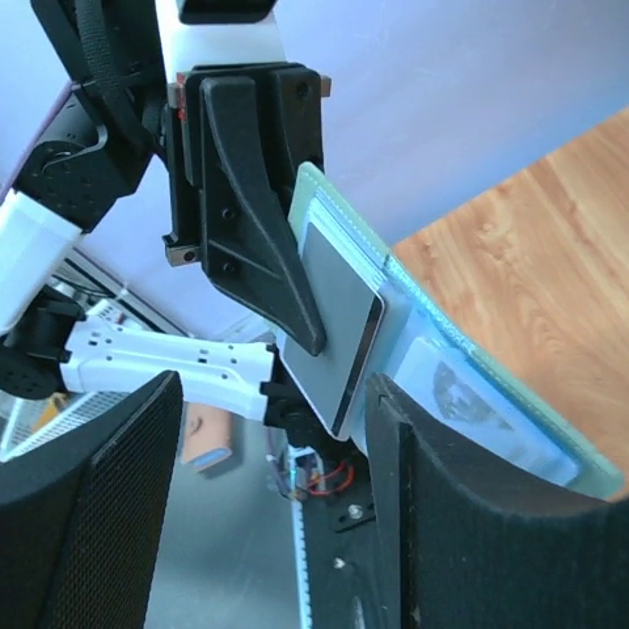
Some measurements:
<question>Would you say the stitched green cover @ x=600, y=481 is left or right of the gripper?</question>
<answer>Right.</answer>
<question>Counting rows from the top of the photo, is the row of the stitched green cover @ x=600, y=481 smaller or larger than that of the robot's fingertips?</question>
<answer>Larger.</answer>
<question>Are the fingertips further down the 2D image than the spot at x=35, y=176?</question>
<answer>Yes.</answer>
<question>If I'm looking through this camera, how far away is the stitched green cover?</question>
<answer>Roughly 0.166 meters.</answer>
